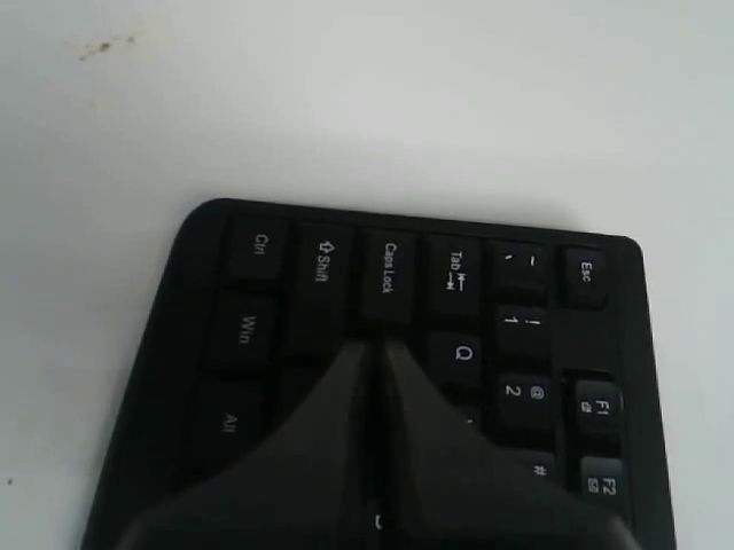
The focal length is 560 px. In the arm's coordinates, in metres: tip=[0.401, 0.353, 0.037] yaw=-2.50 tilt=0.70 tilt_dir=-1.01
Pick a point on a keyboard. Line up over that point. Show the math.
Keyboard: pixel (523, 321)
Where the gripper would land: (357, 420)
Offset right in the picture: about 0.043 m
Offset up in the picture: about 0.026 m
Picture right, in the arm's axes = (cos(yaw), sin(yaw)) = (cos(-2.50), sin(-2.50)) = (-0.801, -0.598)
Picture up, in the arm's axes = (-sin(yaw), cos(yaw)) = (0.598, -0.801)
Move = offset right * picture right + offset up * picture up = 0.043 * (-0.801, -0.598) + 0.026 * (0.598, -0.801) = (-0.019, -0.047) m
Target = tip + move = (0.401, 0.353) + (-0.019, -0.047) = (0.382, 0.306) m
Distance to move = sqrt((-0.019)^2 + (-0.047)^2) = 0.051 m
Lined up before moving (within 0.02 m)? 0.051 >= 0.02, so no
